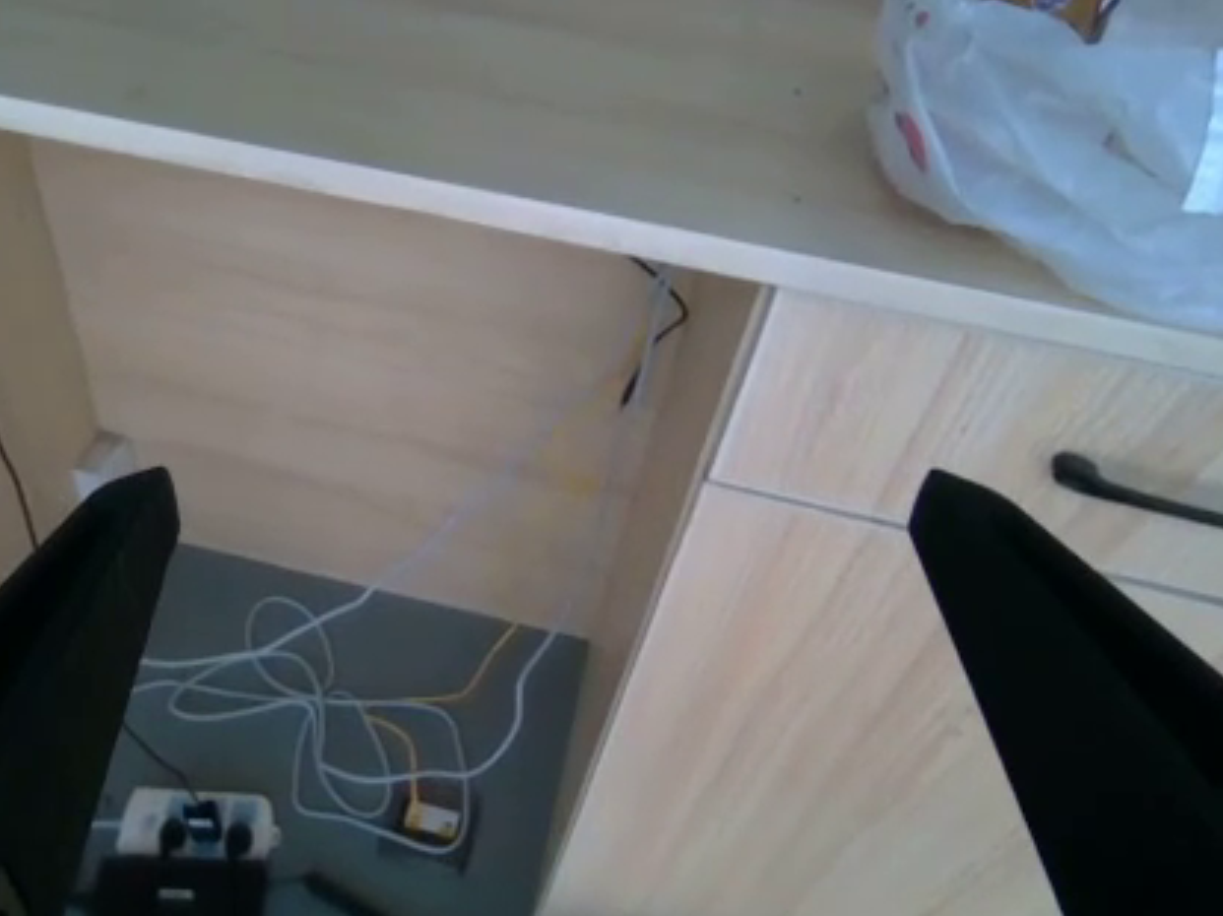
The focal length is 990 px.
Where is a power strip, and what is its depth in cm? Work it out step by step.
Location: (160, 819)
Edge pixels: (121, 820), (280, 829)
Span in the image = √((280 - 121)² + (829 - 820)²) = 159 px
Actual span ≈ 19.1 cm
Distance from the camera = focal length · actual span / span in the image = 990 · 19.1 / 159 = 118.9 cm
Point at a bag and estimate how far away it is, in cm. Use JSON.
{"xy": [1100, 137], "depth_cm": 34.9}
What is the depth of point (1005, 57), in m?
0.371
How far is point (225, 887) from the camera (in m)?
1.147
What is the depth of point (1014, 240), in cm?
41.2
